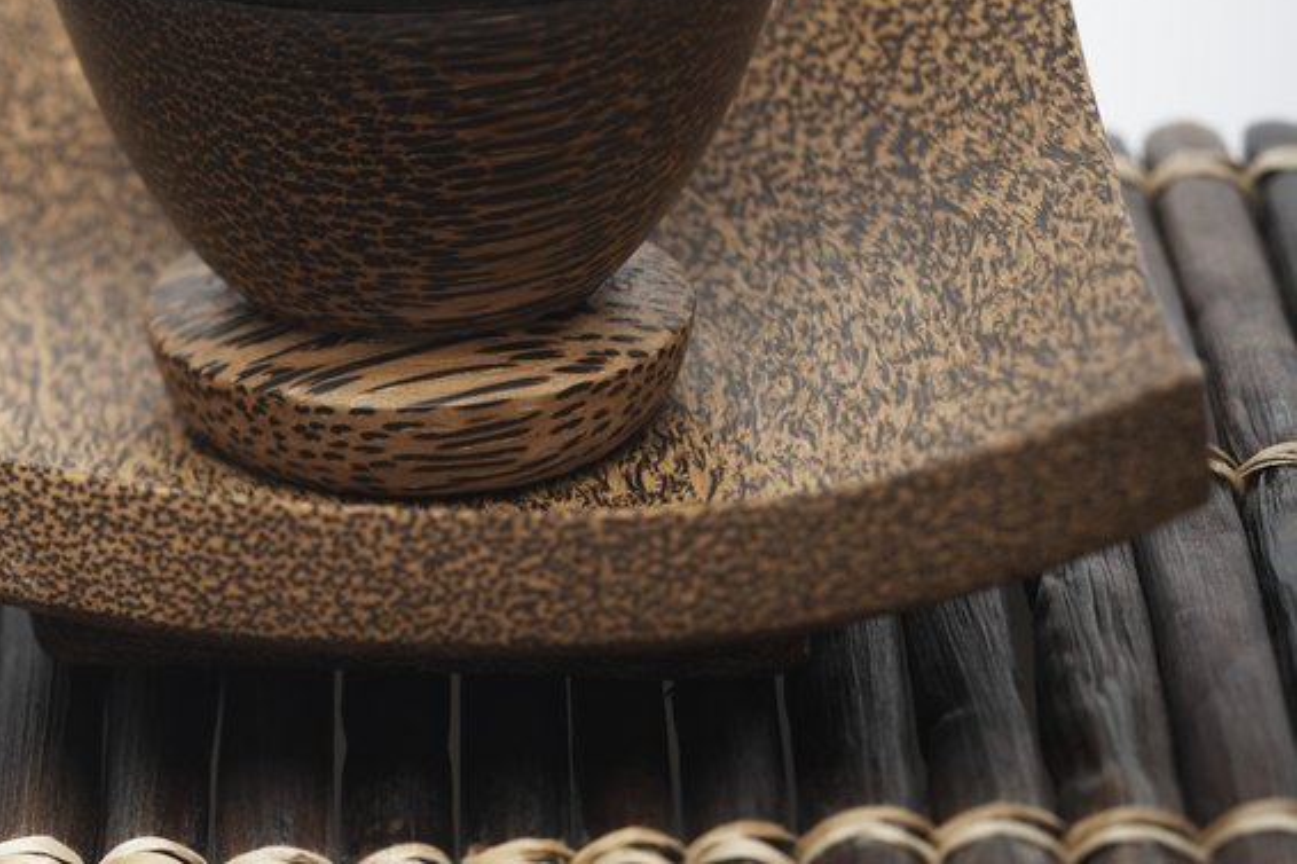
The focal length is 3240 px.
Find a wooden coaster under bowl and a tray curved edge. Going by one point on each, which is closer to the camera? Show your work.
Wooden coaster under bowl: pixel (420, 388), depth ~ 32.8 cm
Tray curved edge: pixel (447, 544), depth ~ 29.4 cm
Depths: 29.4 < 32.8
Closer to the camera: tray curved edge
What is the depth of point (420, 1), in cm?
29.5
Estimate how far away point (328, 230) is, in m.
0.317
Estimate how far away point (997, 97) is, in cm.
34.8
